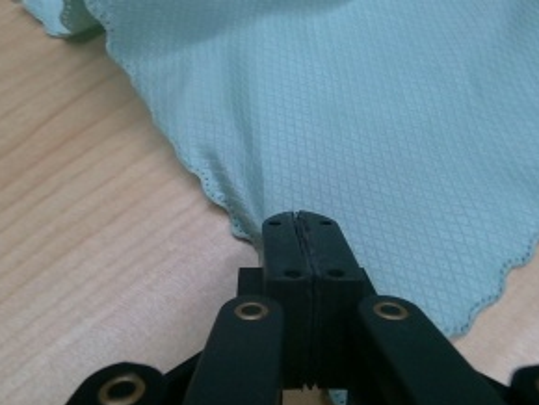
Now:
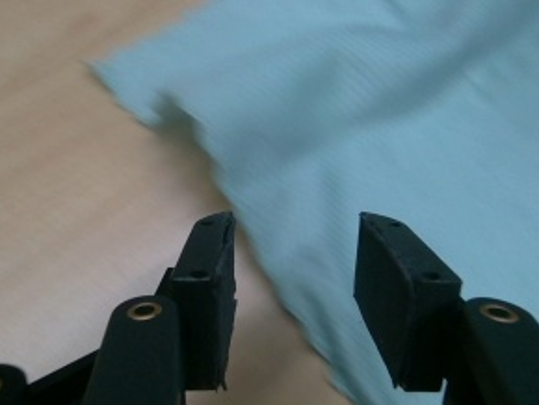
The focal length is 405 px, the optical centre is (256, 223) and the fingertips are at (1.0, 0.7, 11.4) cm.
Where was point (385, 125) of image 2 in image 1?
[303, 6]
